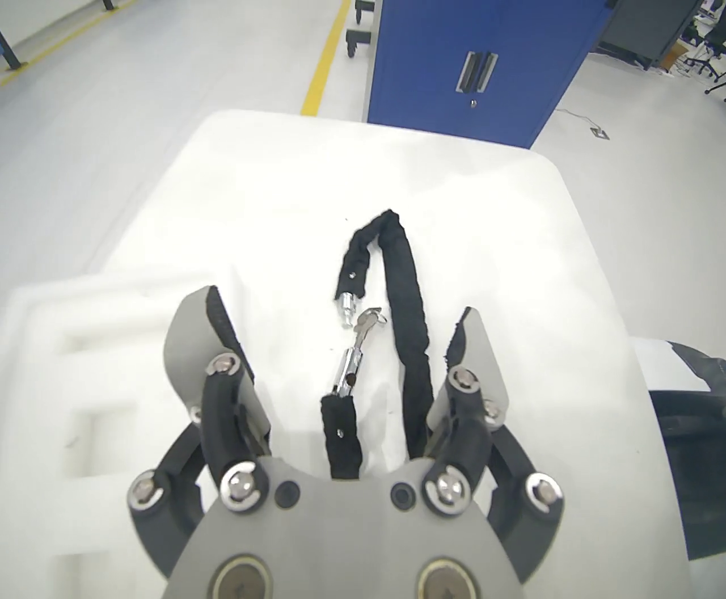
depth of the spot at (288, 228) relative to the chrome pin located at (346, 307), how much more 56mm.
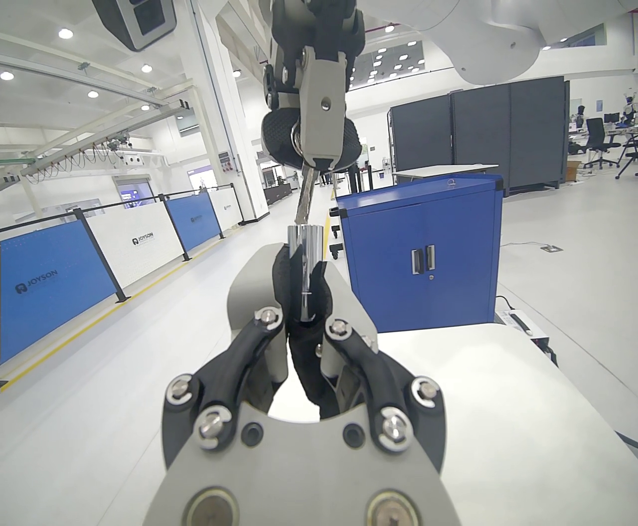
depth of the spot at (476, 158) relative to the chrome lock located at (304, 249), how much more 3107mm.
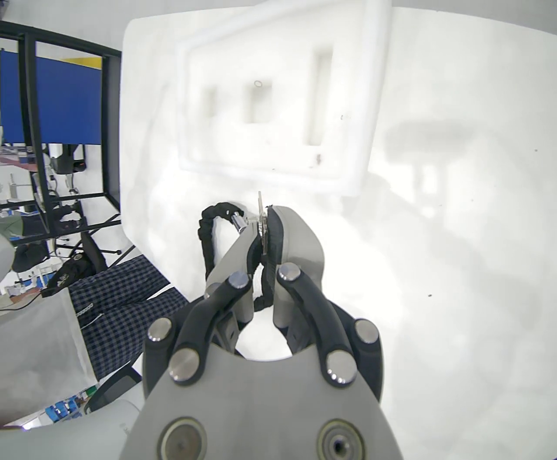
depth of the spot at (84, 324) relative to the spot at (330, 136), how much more 418mm.
